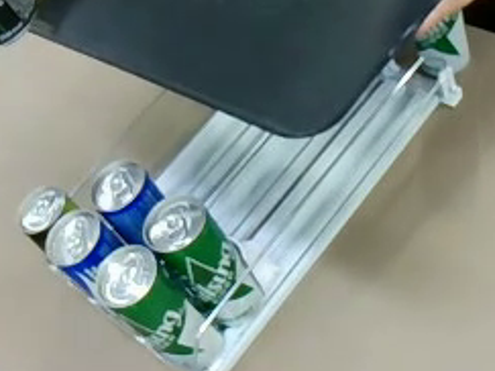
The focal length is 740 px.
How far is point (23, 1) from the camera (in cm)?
50.8
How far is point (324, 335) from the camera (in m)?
0.623
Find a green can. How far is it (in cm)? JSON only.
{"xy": [133, 288], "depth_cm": 52.2}
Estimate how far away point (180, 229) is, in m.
0.540
